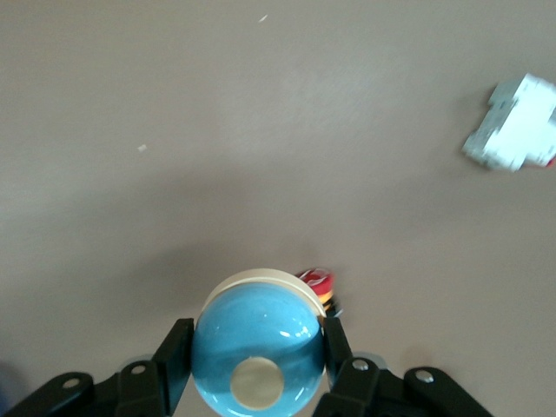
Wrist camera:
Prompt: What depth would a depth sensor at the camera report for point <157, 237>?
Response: About 341 millimetres.

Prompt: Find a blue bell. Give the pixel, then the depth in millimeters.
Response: <257, 360>, 121 millimetres

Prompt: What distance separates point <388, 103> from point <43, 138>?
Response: About 335 millimetres.

